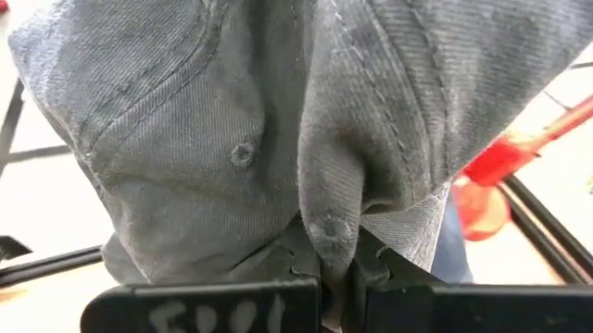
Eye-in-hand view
- which farther point (53, 288) vs point (157, 205): point (53, 288)
- point (95, 90) distance from point (221, 195) (inches): 2
- point (157, 205) to point (53, 288) straight line (inches): 20
- camera depth of point (95, 90) (inches): 3
- farther target (point (221, 195), point (21, 288)): point (21, 288)
- point (21, 288) to point (165, 134) dist (inches): 22
- depth reading for point (207, 194) (inches): 4
- distance from camera to point (165, 134) (inches): 3
